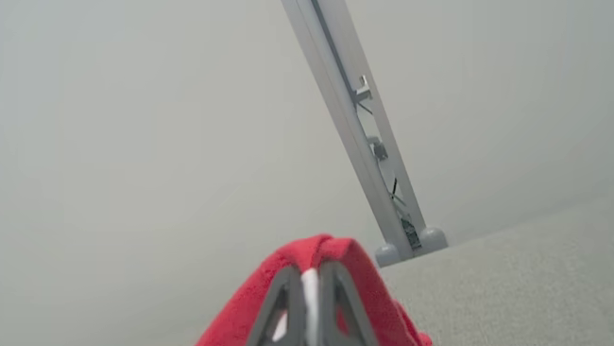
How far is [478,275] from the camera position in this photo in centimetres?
38.3

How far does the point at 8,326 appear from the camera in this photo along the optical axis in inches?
34.64

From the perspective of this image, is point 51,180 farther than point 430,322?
Yes

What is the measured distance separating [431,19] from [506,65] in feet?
0.388

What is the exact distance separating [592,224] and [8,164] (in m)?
0.815

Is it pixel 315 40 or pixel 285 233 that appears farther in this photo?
pixel 285 233

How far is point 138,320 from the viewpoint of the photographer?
0.850 metres

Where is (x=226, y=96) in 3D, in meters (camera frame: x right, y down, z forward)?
(-0.117, -0.107, 0.693)

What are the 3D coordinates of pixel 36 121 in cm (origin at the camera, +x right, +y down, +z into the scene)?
(-41.8, -7.8, 73.1)

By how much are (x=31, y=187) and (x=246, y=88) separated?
0.404 metres

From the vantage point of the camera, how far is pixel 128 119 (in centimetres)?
71.7

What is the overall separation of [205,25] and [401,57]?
269 mm

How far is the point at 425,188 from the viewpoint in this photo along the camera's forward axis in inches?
28.34

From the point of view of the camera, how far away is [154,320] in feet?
2.772

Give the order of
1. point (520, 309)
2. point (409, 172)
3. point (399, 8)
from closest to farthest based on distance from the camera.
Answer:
1. point (520, 309)
2. point (399, 8)
3. point (409, 172)

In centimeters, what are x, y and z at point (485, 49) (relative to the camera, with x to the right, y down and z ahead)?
(23.2, -15.9, 63.6)

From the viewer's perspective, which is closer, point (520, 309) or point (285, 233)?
point (520, 309)

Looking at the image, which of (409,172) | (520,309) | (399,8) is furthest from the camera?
(409,172)

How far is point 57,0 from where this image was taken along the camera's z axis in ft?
2.194

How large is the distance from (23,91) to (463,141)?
656 mm

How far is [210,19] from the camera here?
2.162 ft

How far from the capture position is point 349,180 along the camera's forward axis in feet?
2.368

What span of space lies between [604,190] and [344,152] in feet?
1.265
